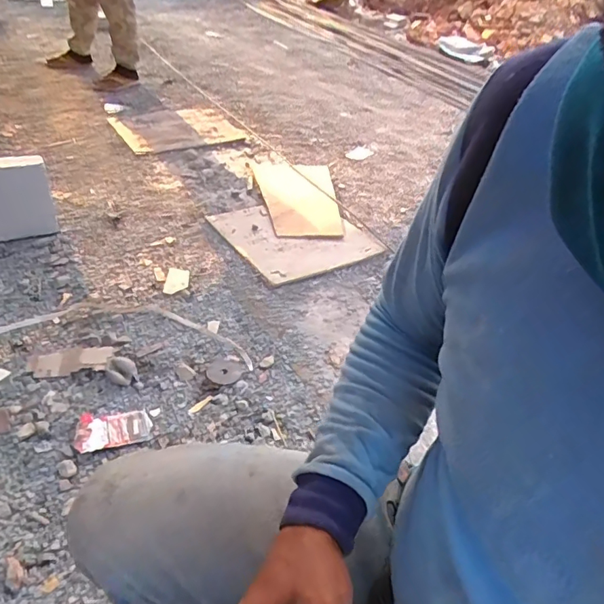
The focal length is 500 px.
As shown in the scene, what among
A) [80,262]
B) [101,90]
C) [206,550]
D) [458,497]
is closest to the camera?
[458,497]

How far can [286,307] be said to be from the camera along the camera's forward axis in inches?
48.23

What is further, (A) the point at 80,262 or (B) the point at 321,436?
(A) the point at 80,262

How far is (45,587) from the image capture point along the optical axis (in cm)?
70.1

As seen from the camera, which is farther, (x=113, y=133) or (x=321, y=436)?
(x=113, y=133)

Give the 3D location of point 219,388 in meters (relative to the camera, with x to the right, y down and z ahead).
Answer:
(-0.164, 0.172, 1.003)

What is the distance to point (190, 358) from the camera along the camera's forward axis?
1.07 m

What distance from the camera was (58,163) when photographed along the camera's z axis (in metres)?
1.77

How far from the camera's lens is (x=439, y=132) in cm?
235.9

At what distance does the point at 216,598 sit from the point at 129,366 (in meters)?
0.64

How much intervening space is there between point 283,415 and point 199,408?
16.2cm

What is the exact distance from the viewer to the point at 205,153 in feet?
6.42

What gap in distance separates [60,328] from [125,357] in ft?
0.60

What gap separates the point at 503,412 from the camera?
9.31 inches

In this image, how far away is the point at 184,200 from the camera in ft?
5.31

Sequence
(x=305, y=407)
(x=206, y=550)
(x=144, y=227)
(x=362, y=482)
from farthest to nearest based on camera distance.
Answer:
1. (x=144, y=227)
2. (x=305, y=407)
3. (x=206, y=550)
4. (x=362, y=482)

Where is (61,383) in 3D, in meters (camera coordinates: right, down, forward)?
(-0.468, 0.159, 0.979)

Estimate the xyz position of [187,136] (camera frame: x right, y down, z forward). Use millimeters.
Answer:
(-467, -675, 2056)

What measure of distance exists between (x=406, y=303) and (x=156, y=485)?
0.31 metres

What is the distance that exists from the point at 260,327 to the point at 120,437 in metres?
0.40

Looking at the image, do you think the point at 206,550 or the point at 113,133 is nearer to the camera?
the point at 206,550

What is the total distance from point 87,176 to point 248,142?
2.289 ft

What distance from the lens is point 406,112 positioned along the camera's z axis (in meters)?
2.61
